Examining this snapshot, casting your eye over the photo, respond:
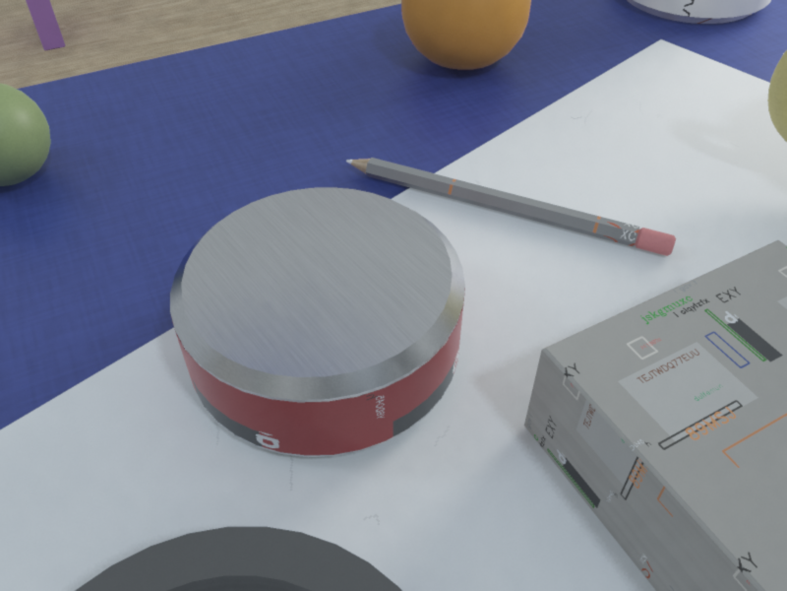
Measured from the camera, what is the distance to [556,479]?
200 millimetres

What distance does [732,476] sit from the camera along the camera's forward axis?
16.0cm

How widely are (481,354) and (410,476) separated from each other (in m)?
0.05

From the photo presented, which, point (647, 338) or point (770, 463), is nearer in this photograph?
point (770, 463)

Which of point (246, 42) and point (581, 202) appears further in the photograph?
point (246, 42)

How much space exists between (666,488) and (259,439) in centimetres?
10.5

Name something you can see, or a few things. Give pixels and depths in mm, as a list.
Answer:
- can [320,320]: 194 mm

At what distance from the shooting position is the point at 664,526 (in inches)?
6.49

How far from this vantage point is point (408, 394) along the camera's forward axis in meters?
0.19

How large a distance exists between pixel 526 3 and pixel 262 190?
0.495 feet

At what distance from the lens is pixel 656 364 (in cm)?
18.2

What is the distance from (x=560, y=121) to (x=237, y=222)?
0.554 feet

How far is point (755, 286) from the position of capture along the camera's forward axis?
0.659 ft

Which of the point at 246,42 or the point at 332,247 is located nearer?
the point at 332,247

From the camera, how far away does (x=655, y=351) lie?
185mm

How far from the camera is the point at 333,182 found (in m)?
0.29

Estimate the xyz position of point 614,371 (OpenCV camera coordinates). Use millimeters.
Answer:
(55, 19, 180)

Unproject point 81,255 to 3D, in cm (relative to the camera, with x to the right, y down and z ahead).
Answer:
(-11.4, -1.5, 26.4)
